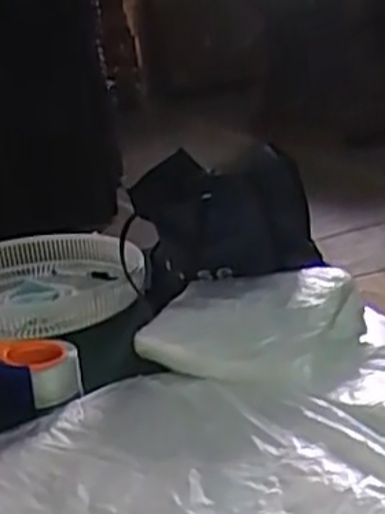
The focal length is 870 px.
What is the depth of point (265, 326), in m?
1.089
